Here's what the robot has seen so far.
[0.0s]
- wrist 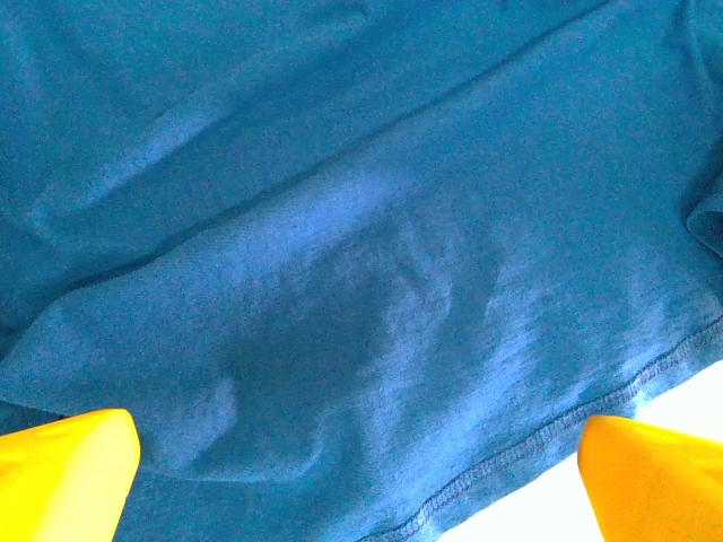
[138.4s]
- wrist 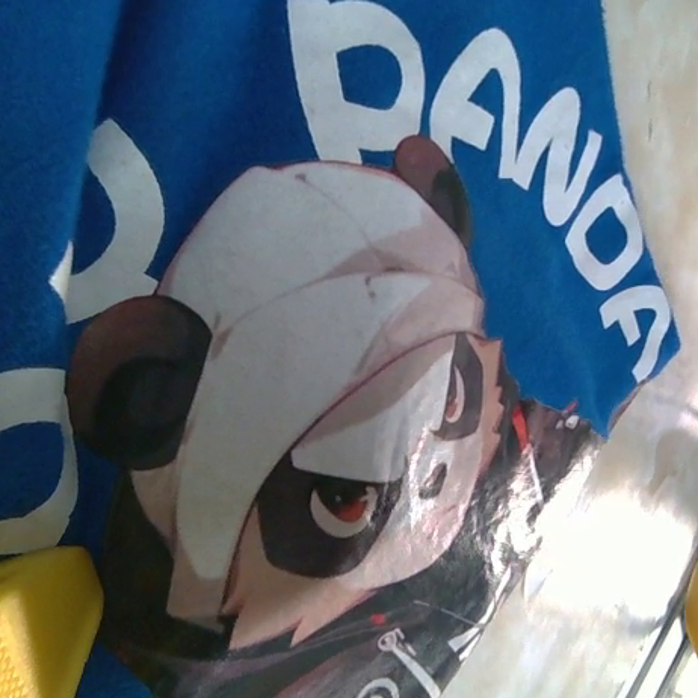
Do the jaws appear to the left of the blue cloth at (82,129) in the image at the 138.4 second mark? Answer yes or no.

No

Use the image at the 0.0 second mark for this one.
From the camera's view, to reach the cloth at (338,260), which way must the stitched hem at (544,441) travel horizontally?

Left

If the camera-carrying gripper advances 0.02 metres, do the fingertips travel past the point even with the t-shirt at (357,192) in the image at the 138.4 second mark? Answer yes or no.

No

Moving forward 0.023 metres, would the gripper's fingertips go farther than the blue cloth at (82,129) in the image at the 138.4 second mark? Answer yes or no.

Yes

